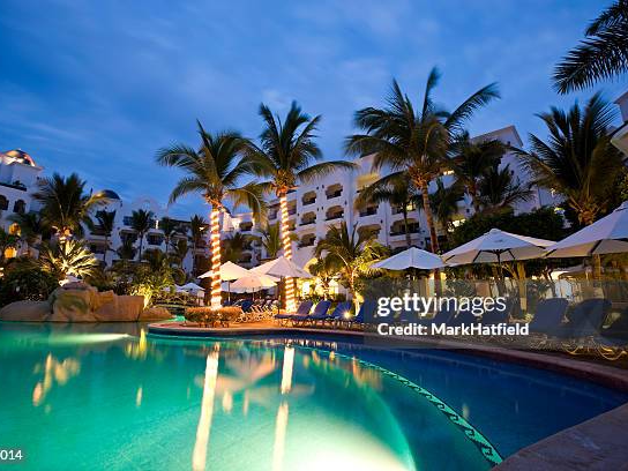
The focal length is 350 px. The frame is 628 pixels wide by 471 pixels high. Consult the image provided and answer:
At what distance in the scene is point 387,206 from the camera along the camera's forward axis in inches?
1308

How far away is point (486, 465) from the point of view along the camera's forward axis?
310 cm

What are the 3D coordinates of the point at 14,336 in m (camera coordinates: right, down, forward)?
(-9.50, 3.20, 10.73)

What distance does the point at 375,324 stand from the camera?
11640 mm

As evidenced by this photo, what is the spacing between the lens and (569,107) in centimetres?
1259

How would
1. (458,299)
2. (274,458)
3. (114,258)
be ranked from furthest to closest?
(114,258) → (458,299) → (274,458)

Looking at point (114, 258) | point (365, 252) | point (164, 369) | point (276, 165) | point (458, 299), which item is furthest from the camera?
point (114, 258)

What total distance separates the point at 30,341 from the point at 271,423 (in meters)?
9.67

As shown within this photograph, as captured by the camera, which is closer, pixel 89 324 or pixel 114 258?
pixel 89 324

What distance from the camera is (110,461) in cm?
306

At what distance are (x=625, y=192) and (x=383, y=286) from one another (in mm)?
11446

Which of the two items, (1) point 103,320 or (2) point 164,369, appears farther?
(1) point 103,320

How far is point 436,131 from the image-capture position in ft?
42.1

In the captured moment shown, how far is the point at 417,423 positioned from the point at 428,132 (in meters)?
10.7

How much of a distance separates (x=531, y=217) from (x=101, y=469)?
1740 centimetres

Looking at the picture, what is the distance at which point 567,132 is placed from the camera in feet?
40.3

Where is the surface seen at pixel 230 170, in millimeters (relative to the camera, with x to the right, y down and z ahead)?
(-3532, -2747, 14586)

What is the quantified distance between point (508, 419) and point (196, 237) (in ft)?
150

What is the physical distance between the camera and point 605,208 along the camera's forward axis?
15381mm

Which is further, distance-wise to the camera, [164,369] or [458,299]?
[458,299]

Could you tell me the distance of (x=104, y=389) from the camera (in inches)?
206

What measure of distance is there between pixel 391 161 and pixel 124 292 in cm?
2177

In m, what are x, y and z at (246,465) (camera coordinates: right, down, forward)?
(-0.59, 1.99, 3.01)
